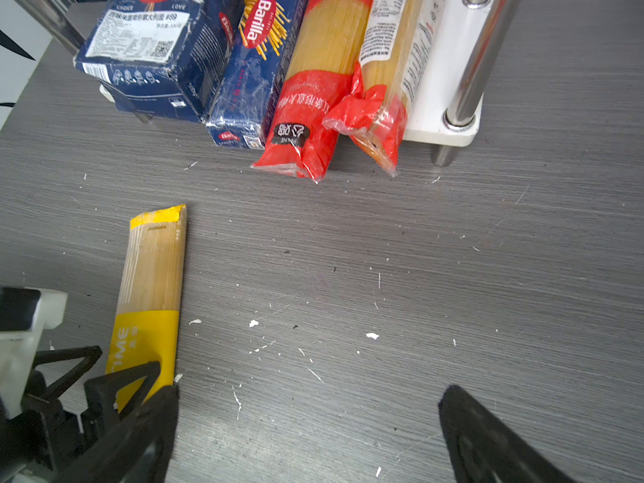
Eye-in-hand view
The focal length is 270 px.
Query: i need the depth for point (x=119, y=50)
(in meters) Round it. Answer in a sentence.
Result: That's 0.29 m.
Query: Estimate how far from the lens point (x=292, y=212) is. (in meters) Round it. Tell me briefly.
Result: 0.35 m.
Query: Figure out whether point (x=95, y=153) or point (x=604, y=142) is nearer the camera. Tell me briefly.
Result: Looks like point (x=604, y=142).
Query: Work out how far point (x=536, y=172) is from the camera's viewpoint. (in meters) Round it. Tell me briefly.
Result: 0.32 m.
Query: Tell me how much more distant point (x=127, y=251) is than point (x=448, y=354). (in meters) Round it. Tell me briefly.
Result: By about 0.07 m.
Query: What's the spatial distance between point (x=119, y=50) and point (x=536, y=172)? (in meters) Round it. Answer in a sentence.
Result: It's about 0.49 m.
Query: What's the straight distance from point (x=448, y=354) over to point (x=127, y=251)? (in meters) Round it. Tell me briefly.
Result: Around 0.40 m, point to point.
